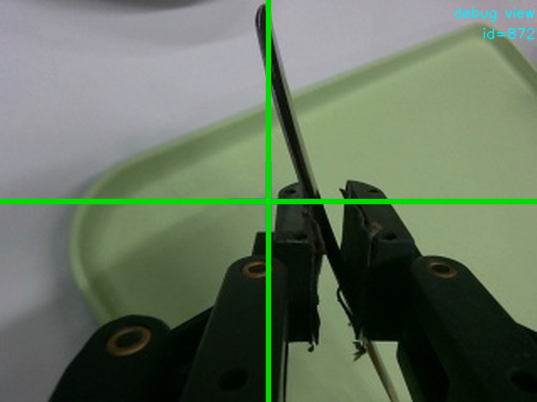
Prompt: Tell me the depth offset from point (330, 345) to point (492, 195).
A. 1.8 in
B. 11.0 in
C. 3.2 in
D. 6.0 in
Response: C.

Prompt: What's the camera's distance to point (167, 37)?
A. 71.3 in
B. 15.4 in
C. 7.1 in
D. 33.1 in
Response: C.

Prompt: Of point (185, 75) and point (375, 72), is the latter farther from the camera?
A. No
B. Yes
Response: B.

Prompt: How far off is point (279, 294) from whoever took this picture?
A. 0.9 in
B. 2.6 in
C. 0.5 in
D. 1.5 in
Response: B.

